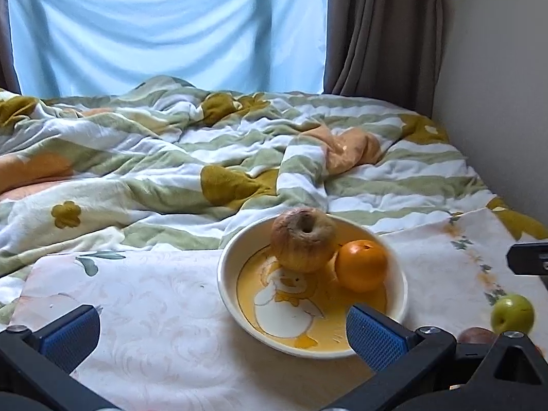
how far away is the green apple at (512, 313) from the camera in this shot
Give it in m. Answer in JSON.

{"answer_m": 0.307}

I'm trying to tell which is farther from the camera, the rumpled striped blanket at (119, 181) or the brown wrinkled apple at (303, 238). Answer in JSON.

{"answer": "rumpled striped blanket"}

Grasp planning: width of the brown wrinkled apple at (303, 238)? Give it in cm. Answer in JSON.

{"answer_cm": 7.1}

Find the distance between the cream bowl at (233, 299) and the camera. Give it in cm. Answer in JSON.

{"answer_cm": 36.8}

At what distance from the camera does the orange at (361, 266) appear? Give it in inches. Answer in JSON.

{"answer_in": 14.3}

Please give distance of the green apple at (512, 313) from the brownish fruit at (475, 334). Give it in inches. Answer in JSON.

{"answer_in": 2.4}

